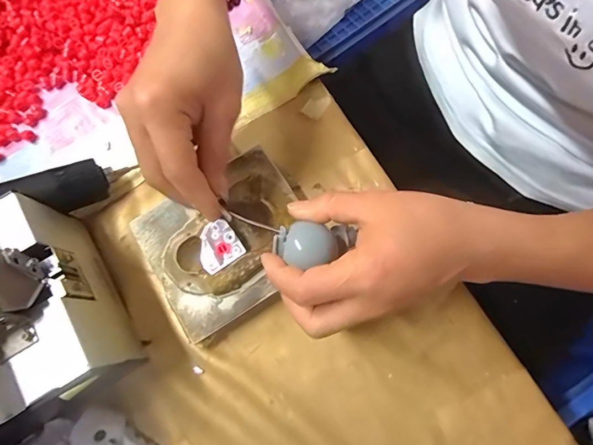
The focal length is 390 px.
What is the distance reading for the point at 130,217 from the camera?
1.028ft

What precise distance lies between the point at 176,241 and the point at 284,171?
0.101 metres

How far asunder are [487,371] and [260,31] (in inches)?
13.09

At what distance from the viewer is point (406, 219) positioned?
212 mm

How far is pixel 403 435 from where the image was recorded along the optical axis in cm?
26.3

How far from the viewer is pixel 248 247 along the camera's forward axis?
283 millimetres

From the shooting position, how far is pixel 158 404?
0.926 feet

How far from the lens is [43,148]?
1.122ft

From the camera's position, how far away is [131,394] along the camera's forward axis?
0.283 m

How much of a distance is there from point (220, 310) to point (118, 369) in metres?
0.090

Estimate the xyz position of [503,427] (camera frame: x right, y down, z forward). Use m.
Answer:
(0.140, 0.138, 0.262)

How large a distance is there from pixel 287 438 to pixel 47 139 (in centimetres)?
31.8

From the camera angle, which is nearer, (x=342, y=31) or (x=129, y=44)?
(x=129, y=44)

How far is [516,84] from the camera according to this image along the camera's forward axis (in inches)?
11.77

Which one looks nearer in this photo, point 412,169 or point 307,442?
point 307,442

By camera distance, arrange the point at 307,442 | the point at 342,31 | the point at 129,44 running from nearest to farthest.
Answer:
the point at 307,442
the point at 129,44
the point at 342,31

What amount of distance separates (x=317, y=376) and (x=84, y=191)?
0.224 metres

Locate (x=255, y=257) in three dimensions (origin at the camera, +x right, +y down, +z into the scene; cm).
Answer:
(-2.8, 2.4, 26.8)

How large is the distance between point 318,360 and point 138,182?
204 mm

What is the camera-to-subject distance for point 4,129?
0.345 meters

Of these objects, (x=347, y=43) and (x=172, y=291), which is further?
(x=347, y=43)

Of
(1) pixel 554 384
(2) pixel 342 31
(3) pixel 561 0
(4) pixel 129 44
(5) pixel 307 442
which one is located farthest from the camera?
(2) pixel 342 31

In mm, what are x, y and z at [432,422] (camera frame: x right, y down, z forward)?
(93, 136, 264)
